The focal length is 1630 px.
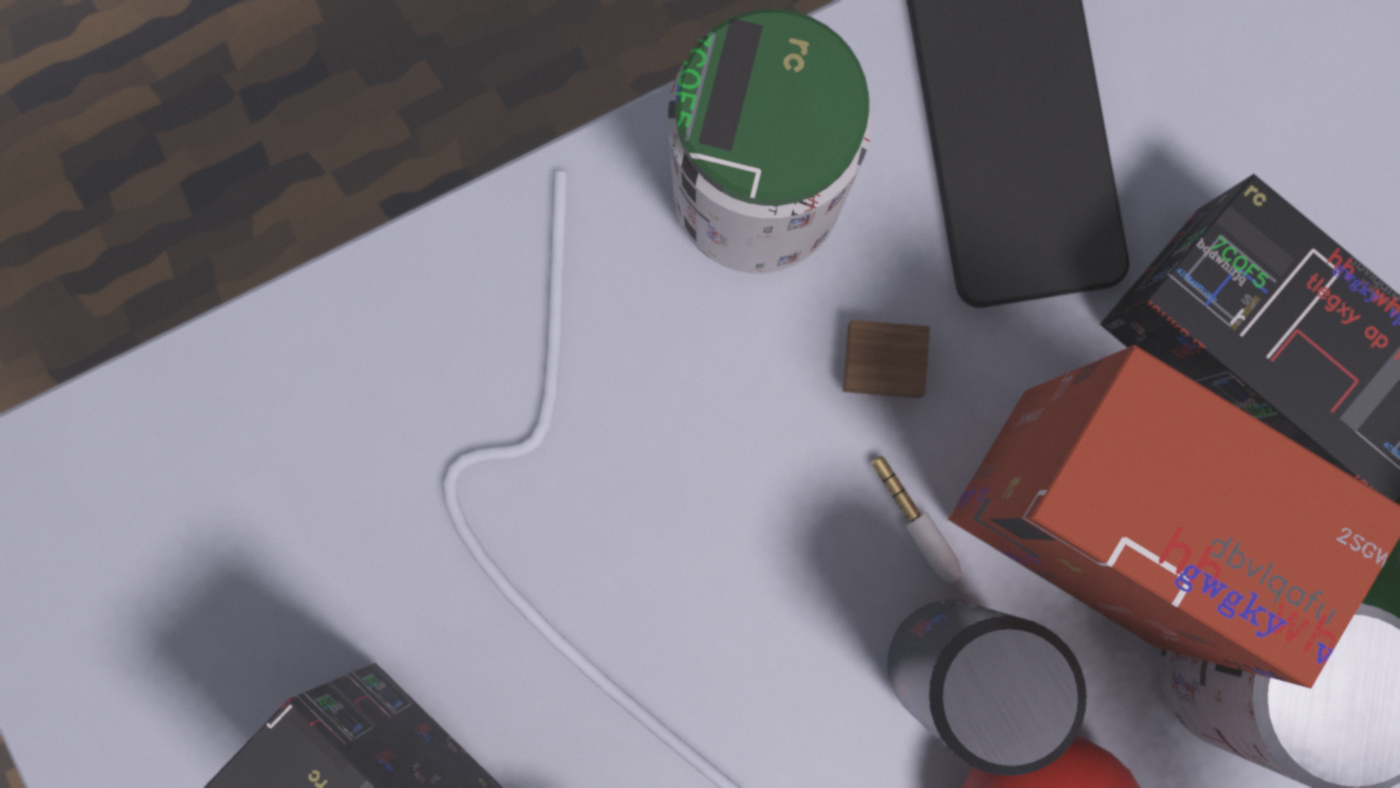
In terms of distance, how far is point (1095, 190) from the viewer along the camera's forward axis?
685mm

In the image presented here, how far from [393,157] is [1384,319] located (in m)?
1.085

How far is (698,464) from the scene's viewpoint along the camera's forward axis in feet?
2.243

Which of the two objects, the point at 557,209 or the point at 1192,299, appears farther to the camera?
the point at 557,209

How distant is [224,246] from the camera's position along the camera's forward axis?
1524mm

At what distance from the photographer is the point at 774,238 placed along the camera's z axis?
1.972 feet

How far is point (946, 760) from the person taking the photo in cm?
67.4

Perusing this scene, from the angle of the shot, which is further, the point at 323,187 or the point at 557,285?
the point at 323,187

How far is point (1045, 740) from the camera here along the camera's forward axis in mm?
542

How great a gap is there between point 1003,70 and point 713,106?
19.5 centimetres

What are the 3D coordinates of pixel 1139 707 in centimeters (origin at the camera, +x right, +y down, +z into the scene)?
(18.3, 13.0, 67.5)

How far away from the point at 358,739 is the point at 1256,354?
35.8 centimetres

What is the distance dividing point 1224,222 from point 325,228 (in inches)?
41.94

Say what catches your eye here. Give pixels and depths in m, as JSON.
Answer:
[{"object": "plug", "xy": [920, 526], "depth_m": 0.671}, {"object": "block", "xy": [886, 359], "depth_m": 0.669}]

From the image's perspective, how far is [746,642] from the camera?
0.678 metres

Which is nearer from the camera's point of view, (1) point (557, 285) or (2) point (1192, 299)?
(2) point (1192, 299)

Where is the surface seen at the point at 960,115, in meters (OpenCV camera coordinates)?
(0.110, -0.118, 0.687)

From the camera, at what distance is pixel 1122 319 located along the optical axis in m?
0.657
